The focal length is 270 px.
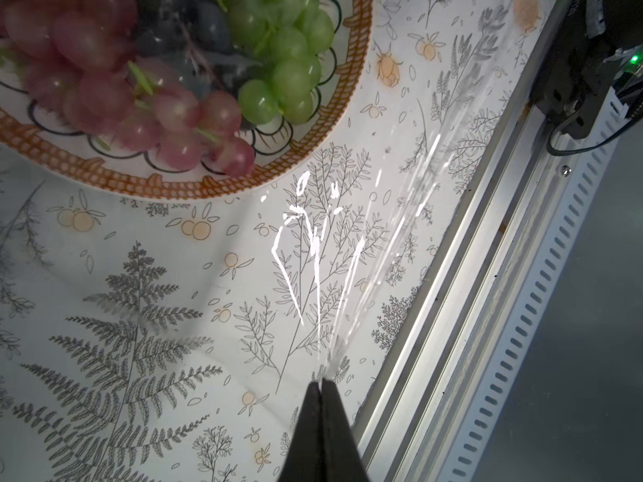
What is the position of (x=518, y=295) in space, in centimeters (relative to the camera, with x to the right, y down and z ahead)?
(18.1, 4.7, 25.2)

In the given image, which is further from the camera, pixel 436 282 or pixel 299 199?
pixel 436 282

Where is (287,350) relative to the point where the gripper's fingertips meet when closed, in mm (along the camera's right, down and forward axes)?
(-23, 22, 93)

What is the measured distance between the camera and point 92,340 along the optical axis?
153 mm

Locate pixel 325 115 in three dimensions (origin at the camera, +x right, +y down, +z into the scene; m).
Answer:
(0.002, -0.064, 0.147)

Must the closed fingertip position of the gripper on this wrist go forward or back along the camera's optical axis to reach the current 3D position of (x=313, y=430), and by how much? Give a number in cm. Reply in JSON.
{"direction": "back", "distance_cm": 2.4}

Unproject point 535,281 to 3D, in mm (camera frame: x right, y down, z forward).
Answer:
(200, 36, 257)

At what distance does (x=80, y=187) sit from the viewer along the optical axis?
0.474 ft

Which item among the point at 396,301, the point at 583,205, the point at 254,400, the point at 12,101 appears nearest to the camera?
the point at 12,101

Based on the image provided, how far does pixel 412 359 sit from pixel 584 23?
0.31m

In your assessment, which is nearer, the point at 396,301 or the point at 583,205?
the point at 396,301

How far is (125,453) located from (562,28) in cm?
45.0

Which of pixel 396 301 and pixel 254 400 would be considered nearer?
pixel 254 400

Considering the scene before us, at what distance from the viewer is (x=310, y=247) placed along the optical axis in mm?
187

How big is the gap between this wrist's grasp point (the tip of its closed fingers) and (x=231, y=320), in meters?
0.10

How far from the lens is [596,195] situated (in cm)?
27.2

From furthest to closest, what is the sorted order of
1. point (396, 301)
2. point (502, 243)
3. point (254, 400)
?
1. point (502, 243)
2. point (396, 301)
3. point (254, 400)

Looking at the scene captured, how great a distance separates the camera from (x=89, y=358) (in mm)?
153

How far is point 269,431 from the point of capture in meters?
0.19

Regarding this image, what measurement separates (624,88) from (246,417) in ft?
1.40

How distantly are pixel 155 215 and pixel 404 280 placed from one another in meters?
0.18

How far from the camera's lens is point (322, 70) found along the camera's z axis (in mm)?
149

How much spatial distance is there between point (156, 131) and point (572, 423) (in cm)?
43.9

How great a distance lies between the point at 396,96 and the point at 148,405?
9.93 inches

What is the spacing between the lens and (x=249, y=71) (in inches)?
5.15

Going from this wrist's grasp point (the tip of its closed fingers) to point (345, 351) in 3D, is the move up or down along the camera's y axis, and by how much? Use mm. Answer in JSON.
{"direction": "down", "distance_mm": 27}

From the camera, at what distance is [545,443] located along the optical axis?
0.28 meters
